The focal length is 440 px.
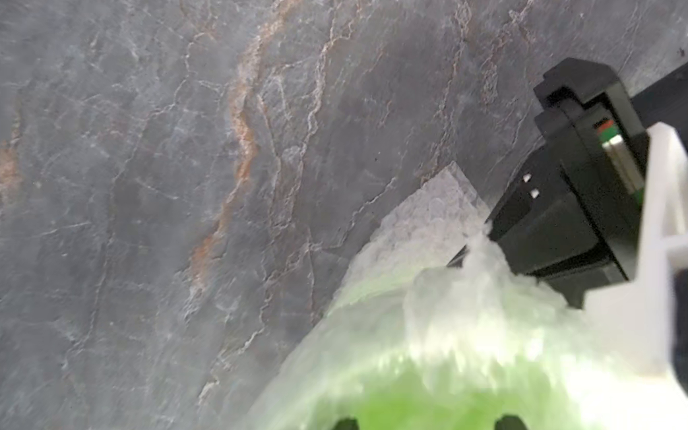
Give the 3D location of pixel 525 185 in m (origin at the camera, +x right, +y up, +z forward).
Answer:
(0.065, 0.010, 0.150)

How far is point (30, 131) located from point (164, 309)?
0.104m

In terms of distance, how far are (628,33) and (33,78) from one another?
0.320m

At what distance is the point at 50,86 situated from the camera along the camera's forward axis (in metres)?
0.243

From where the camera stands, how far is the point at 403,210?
0.799ft

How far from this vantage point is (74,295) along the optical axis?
0.249 m

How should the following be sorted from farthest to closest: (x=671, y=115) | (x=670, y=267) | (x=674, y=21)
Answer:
(x=674, y=21), (x=671, y=115), (x=670, y=267)

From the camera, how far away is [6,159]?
24.6 centimetres

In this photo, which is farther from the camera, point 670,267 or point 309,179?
point 309,179

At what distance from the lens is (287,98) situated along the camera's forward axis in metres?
0.241

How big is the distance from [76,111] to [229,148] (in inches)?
2.92

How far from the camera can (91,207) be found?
246mm

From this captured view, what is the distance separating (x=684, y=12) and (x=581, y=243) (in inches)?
7.75

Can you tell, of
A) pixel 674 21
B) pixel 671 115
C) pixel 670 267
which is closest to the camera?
pixel 670 267

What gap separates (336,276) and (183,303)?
7.9 centimetres

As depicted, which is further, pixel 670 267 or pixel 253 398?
pixel 253 398

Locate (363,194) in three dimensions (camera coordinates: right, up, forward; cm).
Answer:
(1.3, 1.1, 24.3)

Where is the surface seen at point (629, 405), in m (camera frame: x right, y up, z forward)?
(0.054, -0.034, 0.078)

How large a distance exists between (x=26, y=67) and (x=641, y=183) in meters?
0.280

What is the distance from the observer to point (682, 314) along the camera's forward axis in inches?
3.18

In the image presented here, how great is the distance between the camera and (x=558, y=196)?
0.139m

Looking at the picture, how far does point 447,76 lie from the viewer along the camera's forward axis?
0.780 ft

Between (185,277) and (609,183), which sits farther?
(185,277)
